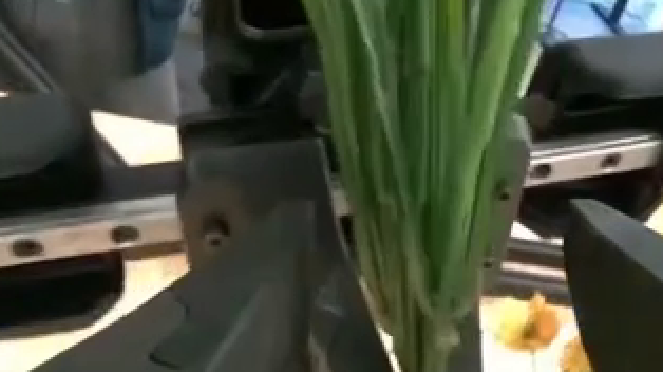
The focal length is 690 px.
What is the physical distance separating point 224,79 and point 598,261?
3.97 inches

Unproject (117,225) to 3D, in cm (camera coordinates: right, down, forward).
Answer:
(-4.6, 0.8, 15.5)

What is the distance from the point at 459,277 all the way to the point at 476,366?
1.6 centimetres

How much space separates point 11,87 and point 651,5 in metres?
4.724

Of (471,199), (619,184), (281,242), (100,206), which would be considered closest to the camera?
(281,242)

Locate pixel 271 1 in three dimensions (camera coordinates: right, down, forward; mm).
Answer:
(-14, -44, 162)

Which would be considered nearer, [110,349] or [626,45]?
[110,349]

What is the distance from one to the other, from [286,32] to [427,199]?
6.2cm

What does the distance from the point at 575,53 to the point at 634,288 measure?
8.8 centimetres

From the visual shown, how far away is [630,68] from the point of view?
15.2cm

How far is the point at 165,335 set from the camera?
67mm

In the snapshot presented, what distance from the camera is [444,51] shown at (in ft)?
0.350

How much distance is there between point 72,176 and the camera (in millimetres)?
153

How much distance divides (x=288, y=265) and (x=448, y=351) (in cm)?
4.5

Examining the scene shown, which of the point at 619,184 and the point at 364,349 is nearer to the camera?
the point at 364,349

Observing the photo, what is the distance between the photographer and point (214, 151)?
0.450ft

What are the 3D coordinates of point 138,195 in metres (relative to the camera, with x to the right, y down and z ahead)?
(-0.043, 0.002, 0.159)

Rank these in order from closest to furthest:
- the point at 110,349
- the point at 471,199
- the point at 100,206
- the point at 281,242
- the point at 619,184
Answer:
the point at 110,349
the point at 281,242
the point at 471,199
the point at 100,206
the point at 619,184

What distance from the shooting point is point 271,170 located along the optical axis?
135mm

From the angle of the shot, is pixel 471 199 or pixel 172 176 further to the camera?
pixel 172 176

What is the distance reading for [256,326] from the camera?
0.073m

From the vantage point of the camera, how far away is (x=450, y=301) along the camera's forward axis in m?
0.118

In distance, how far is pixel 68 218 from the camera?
0.155 metres
